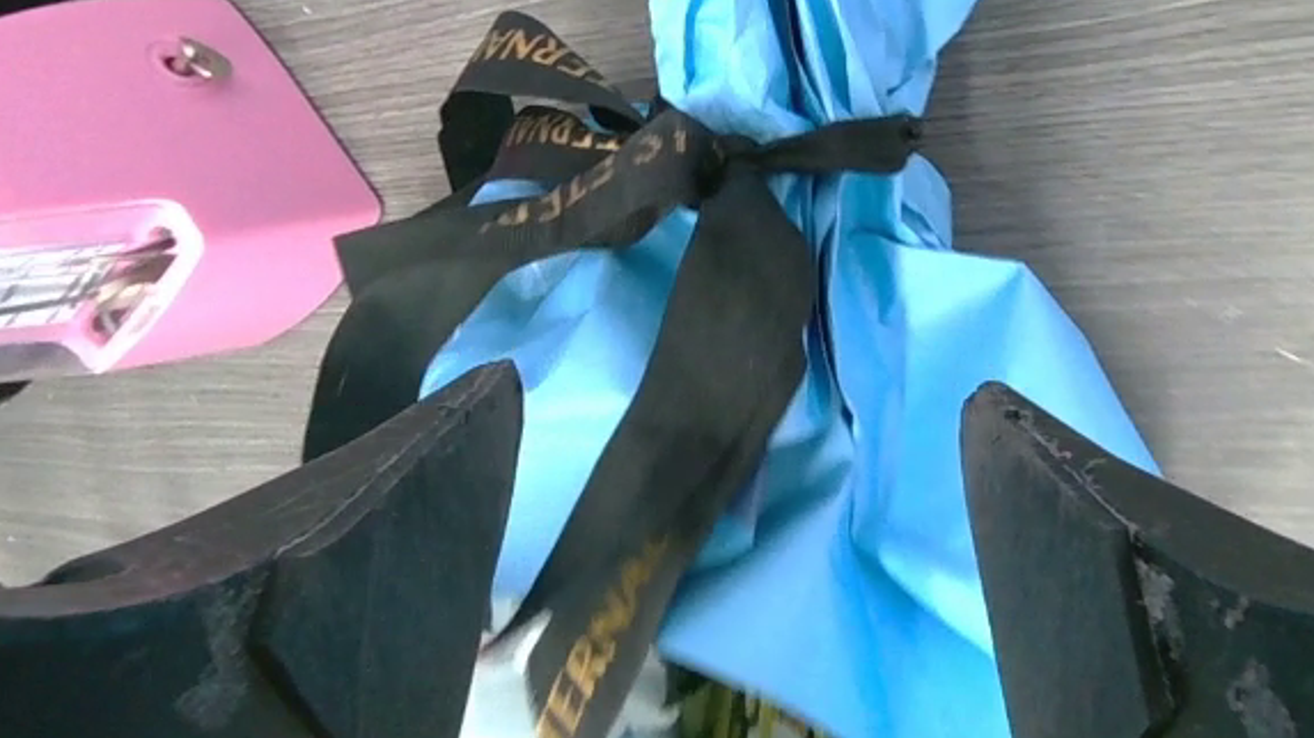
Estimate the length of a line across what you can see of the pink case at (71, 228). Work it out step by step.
Physical size ≈ 11.4 cm
Edges: (50, 7), (85, 370)
Size in the image = √((85 − 50)² + (370 − 7)²) = 365 px
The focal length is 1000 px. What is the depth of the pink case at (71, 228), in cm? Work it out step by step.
Distance = focal length × physical size / size in the image = 1000 × 11.4 / 365 = 31.2 cm
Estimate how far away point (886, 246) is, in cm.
22.0
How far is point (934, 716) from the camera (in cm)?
19.6
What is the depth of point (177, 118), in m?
0.304
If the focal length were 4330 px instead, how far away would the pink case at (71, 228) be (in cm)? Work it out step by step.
Distance = focal length × physical size / size in the image = 4330 × 11.4 / 365 = 135.2 cm
